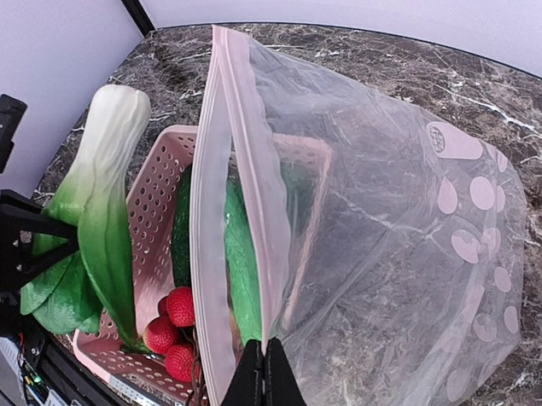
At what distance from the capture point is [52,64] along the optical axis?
18.94 inches

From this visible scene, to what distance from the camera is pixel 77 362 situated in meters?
0.312

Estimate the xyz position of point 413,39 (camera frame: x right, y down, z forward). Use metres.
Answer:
(0.268, -0.304, 0.444)

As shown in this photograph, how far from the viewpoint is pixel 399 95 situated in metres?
0.391

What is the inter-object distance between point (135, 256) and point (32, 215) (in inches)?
6.80

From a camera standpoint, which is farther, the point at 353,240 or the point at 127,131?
the point at 353,240

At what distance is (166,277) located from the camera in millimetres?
344

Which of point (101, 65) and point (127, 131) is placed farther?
point (101, 65)

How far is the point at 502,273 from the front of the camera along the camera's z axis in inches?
10.15

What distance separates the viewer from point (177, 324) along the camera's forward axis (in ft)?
0.818

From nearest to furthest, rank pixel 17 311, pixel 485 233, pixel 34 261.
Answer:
1. pixel 34 261
2. pixel 485 233
3. pixel 17 311

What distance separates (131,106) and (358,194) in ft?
0.841

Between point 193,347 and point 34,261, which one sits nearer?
point 34,261

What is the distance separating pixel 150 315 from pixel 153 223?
117 mm

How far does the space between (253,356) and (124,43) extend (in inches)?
33.22

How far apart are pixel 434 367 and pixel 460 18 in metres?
0.546

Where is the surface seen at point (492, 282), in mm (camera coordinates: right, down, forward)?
(252, 90, 257)

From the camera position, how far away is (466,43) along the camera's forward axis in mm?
410

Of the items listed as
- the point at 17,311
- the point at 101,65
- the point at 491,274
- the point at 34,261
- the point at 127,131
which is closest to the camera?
the point at 34,261

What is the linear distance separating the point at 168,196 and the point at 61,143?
1.422 feet

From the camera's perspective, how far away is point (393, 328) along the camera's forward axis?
0.264m

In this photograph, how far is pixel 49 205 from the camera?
0.193 metres

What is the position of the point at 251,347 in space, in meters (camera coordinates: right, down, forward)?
(-0.006, 0.045, 0.084)
